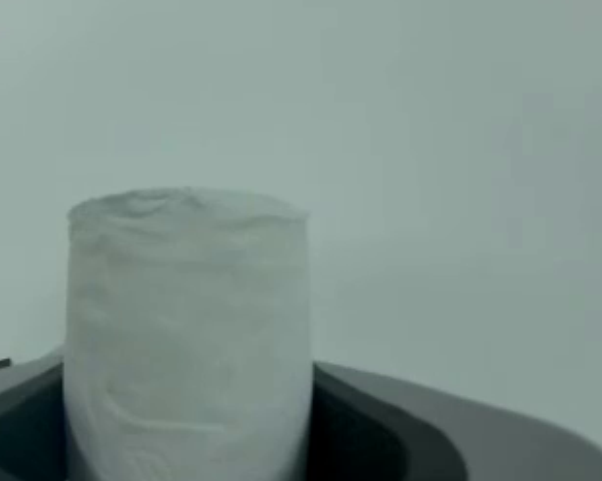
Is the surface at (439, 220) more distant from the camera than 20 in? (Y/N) N.
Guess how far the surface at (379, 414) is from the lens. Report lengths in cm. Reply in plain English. In camera coordinates, the surface at (379, 414) has a depth of 7.3 cm.
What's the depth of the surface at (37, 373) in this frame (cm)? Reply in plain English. Relative to the camera, the surface at (37, 373) sits at a depth of 6.1 cm.
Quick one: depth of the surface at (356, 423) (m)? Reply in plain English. The camera sees the surface at (356, 423) at a depth of 0.078 m.
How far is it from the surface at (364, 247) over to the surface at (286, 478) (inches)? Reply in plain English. The distance separating the surface at (364, 247) and the surface at (286, 478) is roughly 9.3 in.
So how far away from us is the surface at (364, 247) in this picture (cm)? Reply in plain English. The distance from the camera to the surface at (364, 247) is 30.4 cm.
